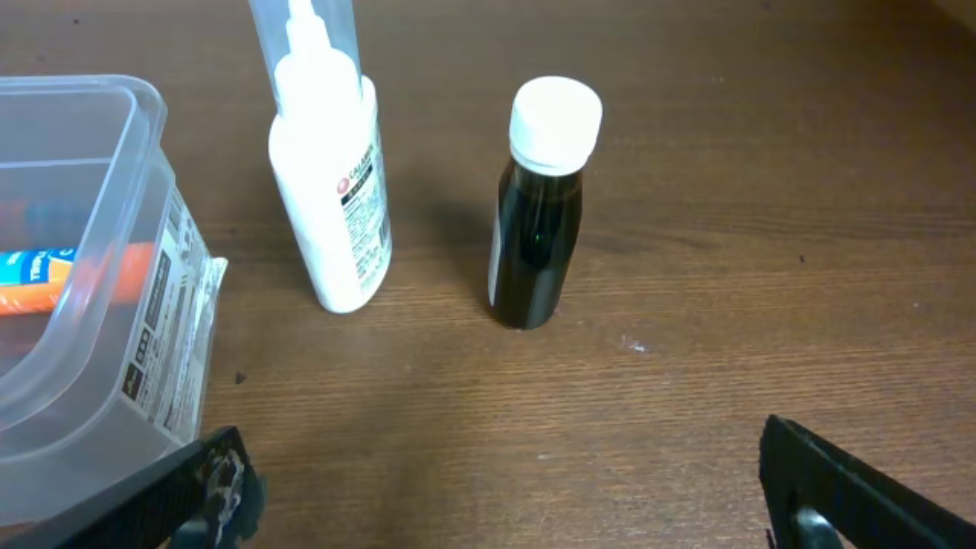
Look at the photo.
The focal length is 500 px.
Along the approach direction, how far must the gripper still advance to reach the dark bottle seen at x=557, y=112?
Answer:
~3.9 inches
Homework: in the wrist camera image, how far above or below the gripper axis is the white bottle seen at x=324, y=142?
Answer:
1.6 inches up
The dark bottle seen at x=557, y=112: does the gripper go up or down in its camera picture to point straight at it?
Answer:
up
How much reach is still needed along the approach axis to get level with the white bottle seen at x=324, y=142?
Answer:
~3.9 inches
